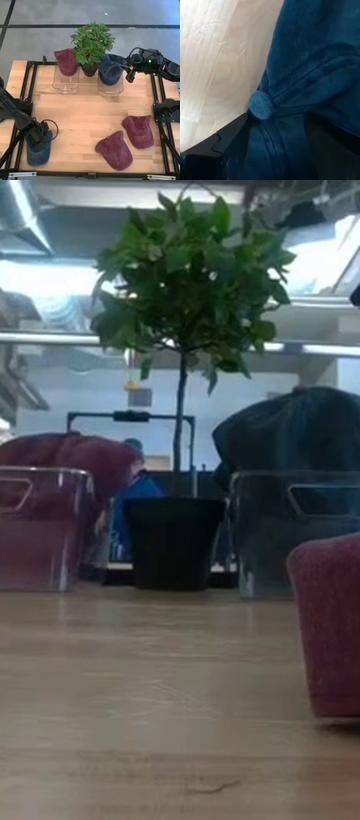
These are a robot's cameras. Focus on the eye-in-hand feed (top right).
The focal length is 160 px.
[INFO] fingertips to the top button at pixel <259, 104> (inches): 0.7
